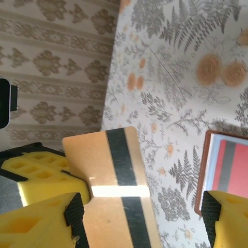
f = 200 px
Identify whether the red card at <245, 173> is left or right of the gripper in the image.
right
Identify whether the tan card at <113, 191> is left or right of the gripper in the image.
left
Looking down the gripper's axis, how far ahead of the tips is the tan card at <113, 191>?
approximately 0.9 inches
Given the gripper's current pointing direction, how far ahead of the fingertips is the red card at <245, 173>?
approximately 3.4 inches
